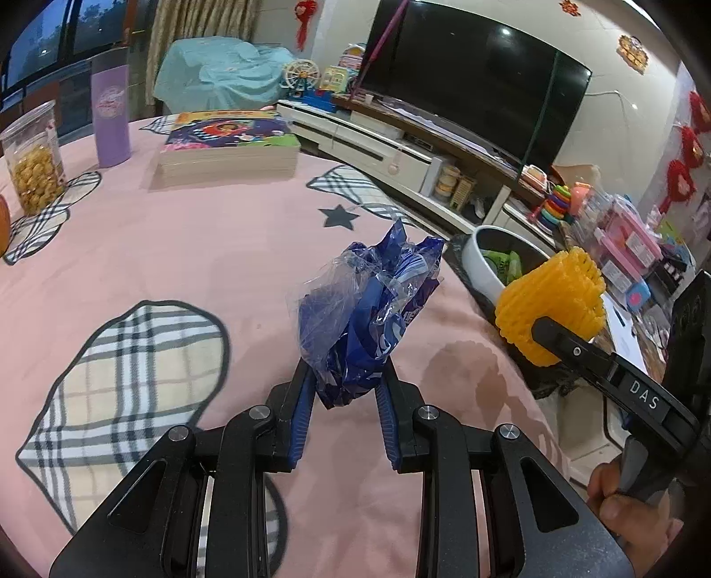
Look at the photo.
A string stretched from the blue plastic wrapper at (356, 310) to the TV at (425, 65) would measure sixty-three inches.
